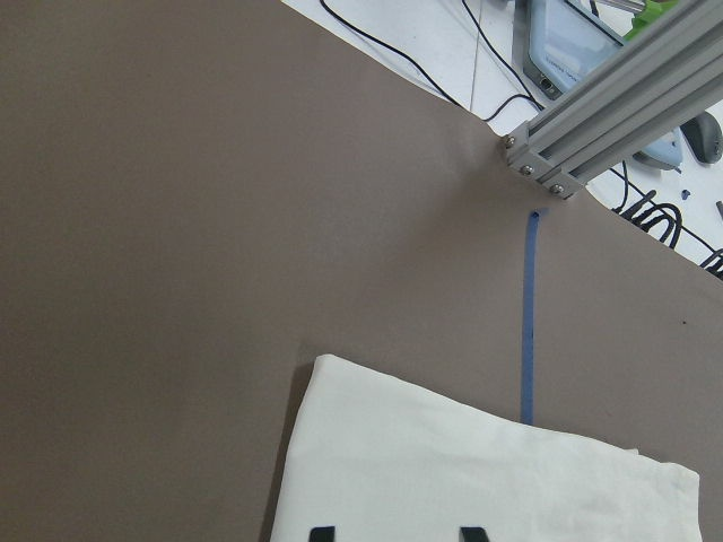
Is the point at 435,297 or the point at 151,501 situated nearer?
the point at 151,501

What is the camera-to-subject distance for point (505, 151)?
0.42m

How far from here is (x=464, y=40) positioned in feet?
2.18

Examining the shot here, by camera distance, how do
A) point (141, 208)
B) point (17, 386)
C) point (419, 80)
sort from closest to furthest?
1. point (17, 386)
2. point (141, 208)
3. point (419, 80)

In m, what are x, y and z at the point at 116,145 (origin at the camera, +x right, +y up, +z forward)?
(-0.121, 0.064, 0.260)

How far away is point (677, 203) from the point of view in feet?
2.59

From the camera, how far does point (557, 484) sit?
319 millimetres

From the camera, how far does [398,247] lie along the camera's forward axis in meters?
0.33

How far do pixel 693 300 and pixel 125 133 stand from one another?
0.49 m

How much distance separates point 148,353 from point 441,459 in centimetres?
16.1

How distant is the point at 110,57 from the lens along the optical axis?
0.28 meters

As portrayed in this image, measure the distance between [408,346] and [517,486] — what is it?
0.10m

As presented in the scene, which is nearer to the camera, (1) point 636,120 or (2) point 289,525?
(2) point 289,525

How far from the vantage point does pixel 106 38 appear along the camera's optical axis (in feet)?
0.92

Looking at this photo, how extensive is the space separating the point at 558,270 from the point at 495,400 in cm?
13.3

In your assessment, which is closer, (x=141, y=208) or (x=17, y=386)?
(x=17, y=386)

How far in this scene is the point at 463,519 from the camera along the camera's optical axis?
27.7 cm

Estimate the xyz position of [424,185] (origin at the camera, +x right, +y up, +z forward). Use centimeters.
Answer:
(4.3, 6.1, 36.2)

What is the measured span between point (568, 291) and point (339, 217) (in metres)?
0.20

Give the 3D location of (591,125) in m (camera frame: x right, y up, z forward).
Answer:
(0.161, 0.104, 0.368)

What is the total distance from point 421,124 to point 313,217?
134 millimetres

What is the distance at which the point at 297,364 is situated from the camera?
0.866 ft

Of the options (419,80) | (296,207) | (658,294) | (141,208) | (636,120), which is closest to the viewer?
(141,208)
